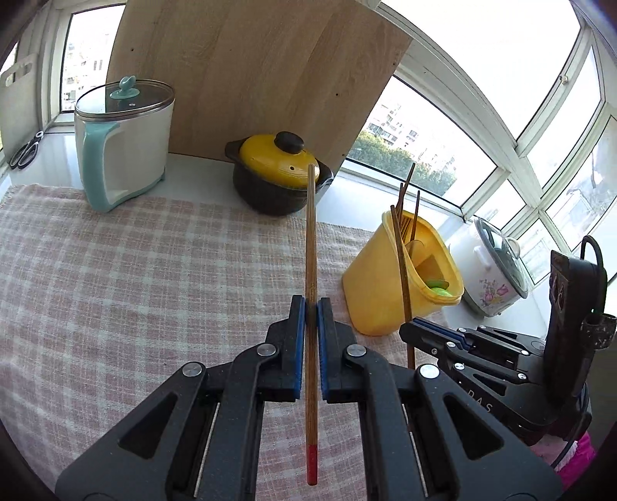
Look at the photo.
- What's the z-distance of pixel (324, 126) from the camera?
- 451 mm
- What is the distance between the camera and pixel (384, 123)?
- 583 mm
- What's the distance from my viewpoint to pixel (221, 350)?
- 235 mm
